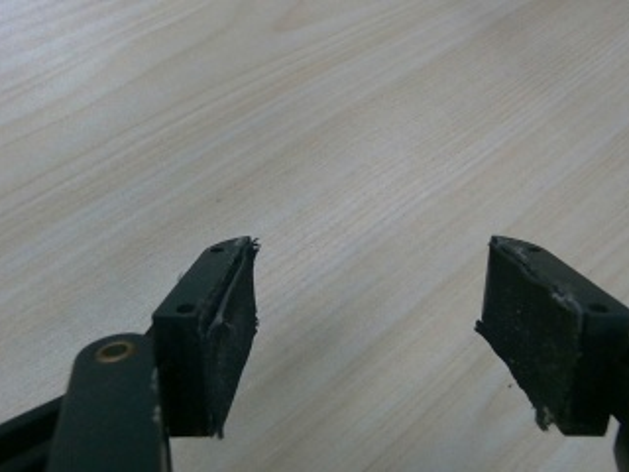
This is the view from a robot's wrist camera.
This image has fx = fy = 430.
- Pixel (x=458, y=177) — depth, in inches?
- Around 6.7 inches.
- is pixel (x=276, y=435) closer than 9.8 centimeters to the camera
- Nope.
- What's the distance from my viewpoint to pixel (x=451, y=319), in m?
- Around 0.148 meters.
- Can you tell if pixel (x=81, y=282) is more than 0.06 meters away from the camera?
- Yep.
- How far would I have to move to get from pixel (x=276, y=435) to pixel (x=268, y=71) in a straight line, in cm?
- Around 13.9 centimeters.
